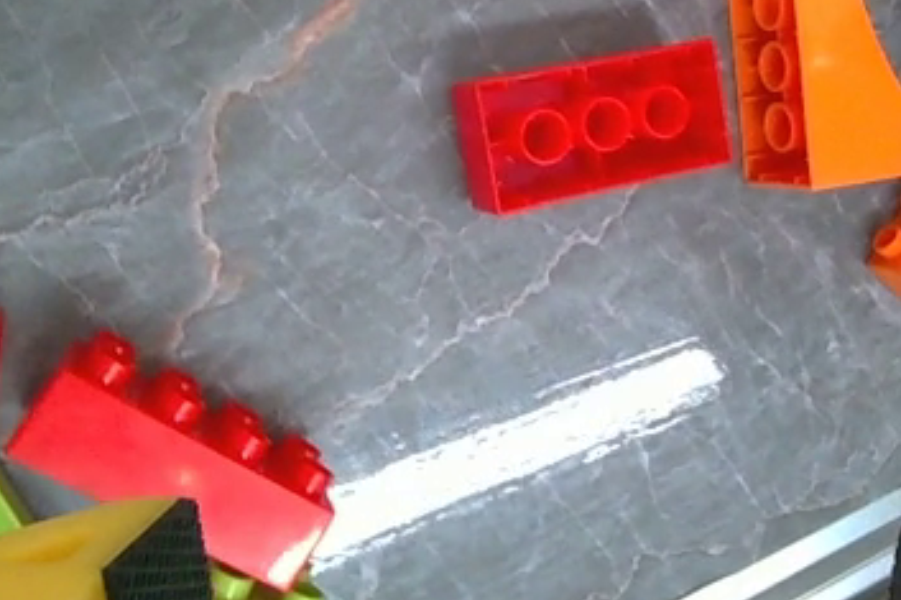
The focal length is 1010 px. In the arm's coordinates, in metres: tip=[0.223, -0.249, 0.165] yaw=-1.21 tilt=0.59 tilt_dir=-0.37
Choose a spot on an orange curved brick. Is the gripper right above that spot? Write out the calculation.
Orange curved brick: at (830, 116)
Spot straight below the gripper: (289, 313)
Offset right in the picture ≈ 0.129 m
Offset up in the picture ≈ 0.044 m
Picture right, in the arm's axes = (cos(yaw), sin(yaw)) = (cos(-1.21), sin(-1.21)) = (0.353, -0.936)
Picture up, in the arm's axes = (-sin(yaw), cos(yaw)) = (0.936, 0.353)
Move = offset right × picture right + offset up × picture up = 0.129 × (0.353, -0.936) + 0.044 × (0.936, 0.353) = (0.087, -0.105) m
Target = tip + move = (0.223, -0.249) + (0.087, -0.105) = (0.310, -0.354) m
Distance to move = √(0.087² + (-0.105)²) = 0.136 m
Lined up (within 0.02 m)? 0.136 ≥ 0.02, so no
